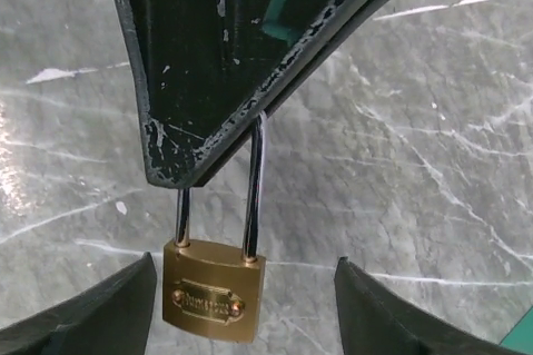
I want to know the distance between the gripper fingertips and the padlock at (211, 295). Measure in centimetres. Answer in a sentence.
I estimate 2.6cm.

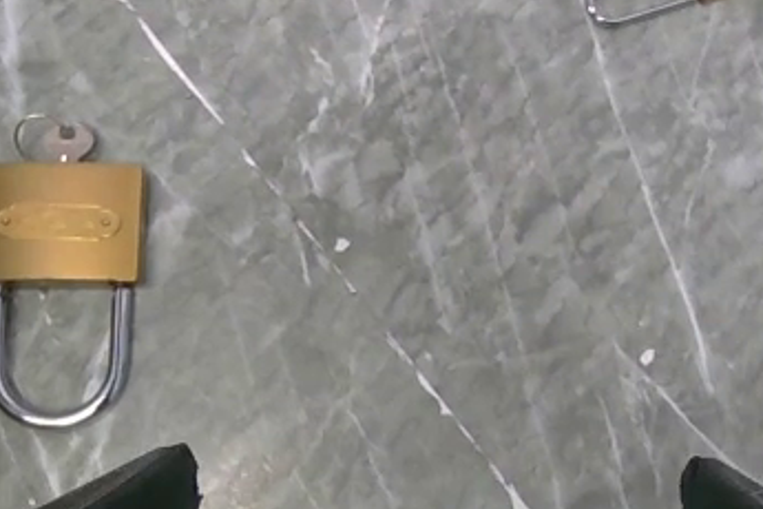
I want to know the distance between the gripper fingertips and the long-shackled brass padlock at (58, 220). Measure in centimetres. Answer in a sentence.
I estimate 27.1cm.

